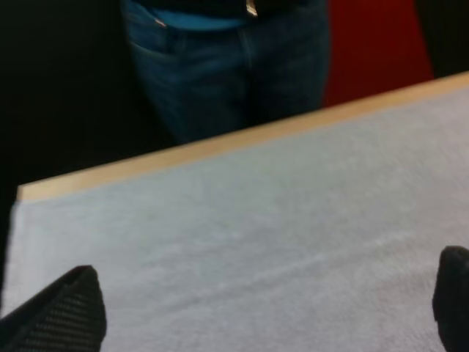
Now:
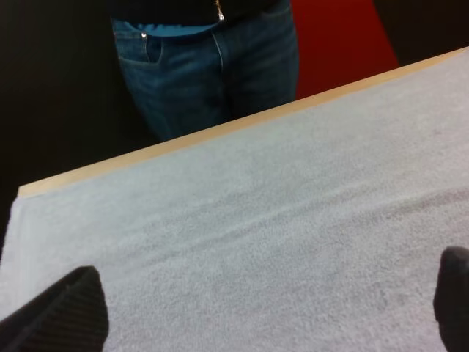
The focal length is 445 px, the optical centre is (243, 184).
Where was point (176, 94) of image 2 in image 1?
[197, 94]
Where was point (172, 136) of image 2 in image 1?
[187, 135]
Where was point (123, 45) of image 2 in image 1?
[137, 31]
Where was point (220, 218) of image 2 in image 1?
[247, 260]
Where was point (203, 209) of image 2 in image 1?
[227, 244]
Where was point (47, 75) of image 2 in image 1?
[48, 50]
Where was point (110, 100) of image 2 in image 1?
[116, 82]
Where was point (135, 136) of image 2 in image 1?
[141, 121]
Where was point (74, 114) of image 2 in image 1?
[76, 93]
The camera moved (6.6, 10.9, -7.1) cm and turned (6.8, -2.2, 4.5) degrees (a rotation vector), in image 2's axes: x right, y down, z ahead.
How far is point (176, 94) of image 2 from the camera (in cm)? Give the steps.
Same point in image 1: (197, 94)
Lens distortion: small
Without the rotation = (197, 94) rotated by (-6.8, 2.2, -4.5) degrees = (210, 151)
Disparity in y = 151 - 94 = 57 px
Pixels from centre = 151 - 184 = -33 px
Depth = (focal length * move down - pixels from centre * move ahead) / disparity = (445 * 10.9 - (-33) * (-7.1)) / 57 = (4850.5 - 234.3) / 57 = 4616.2 / 57 = 81.0 cm
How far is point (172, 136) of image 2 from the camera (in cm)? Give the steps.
Same point in image 1: (187, 135)
Lens distortion: small
Without the rotation = (187, 135) rotated by (-6.8, 2.2, -4.5) degrees = (203, 192)
Disparity in y = 192 - 136 = 56 px
Pixels from centre = 192 - 184 = 8 px
Depth = (focal length * move down - pixels from centre * move ahead) / disparity = (445 * 10.9 - 8 * (-7.1)) / 56 = (4850.5 - (-56.8)) / 56 = 4907.3 / 56 = 87.6 cm
